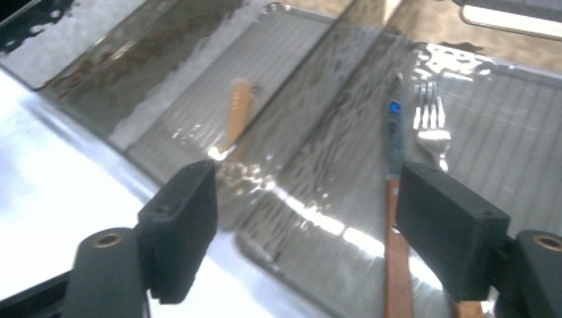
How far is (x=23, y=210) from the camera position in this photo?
27.5cm

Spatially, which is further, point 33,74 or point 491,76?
point 33,74

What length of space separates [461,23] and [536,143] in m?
0.12

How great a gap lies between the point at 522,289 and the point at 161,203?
0.263 ft

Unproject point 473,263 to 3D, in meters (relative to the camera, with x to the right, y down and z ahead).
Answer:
(0.046, 0.025, 0.068)

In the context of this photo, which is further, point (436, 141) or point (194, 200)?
point (436, 141)

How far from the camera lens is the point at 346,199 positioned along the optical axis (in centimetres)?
21.9

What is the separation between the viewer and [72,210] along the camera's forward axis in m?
0.27

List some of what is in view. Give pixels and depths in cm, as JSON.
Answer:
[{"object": "fork", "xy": [430, 125], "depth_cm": 23.8}]

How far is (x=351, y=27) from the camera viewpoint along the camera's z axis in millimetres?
233

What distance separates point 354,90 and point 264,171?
88mm

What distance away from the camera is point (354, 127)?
0.783 ft

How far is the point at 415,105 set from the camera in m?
0.25

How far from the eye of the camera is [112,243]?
64 millimetres

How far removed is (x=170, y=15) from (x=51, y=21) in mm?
168

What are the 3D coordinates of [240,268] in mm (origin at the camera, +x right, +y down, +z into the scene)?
(-29, 80, 211)

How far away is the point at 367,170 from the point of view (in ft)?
0.75
